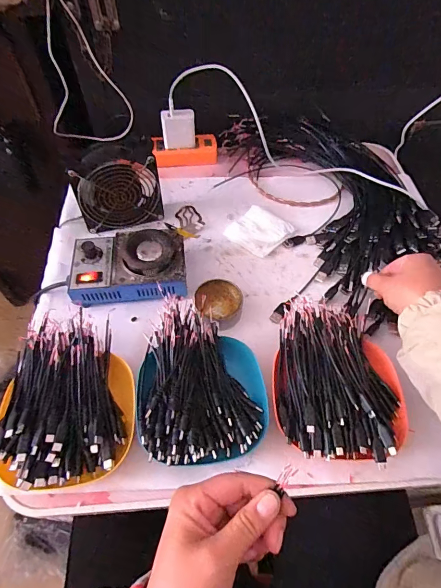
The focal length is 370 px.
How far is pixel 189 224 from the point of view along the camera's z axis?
586mm

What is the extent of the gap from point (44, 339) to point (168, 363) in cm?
14.6

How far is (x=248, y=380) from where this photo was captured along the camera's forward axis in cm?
42.1

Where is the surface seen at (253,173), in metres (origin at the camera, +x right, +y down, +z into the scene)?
(0.059, -0.213, 0.658)

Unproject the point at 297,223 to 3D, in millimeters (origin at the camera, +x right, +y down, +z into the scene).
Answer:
(122, -112, 590)

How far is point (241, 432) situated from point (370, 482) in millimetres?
141

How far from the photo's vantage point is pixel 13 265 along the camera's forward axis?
109.5 centimetres

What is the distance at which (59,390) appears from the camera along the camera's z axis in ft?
1.29

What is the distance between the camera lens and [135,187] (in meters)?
0.55

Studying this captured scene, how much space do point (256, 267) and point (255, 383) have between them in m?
0.19

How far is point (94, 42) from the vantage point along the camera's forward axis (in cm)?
54.4

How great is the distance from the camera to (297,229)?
581mm

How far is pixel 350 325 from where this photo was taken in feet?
1.44

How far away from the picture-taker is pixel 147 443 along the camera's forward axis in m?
0.36

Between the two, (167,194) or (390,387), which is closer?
(390,387)

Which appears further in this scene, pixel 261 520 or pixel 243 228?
pixel 243 228

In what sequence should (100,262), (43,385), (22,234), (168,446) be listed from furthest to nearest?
(22,234) > (100,262) > (43,385) > (168,446)

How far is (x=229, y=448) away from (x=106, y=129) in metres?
0.55

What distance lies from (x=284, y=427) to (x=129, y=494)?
0.17 metres

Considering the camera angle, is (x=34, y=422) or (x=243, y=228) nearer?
(x=34, y=422)

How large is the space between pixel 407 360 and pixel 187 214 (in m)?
0.39

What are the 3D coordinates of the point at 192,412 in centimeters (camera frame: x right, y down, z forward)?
(-2.8, 12.0, 37.6)

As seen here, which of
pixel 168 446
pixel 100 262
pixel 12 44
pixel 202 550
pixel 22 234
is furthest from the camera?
pixel 22 234
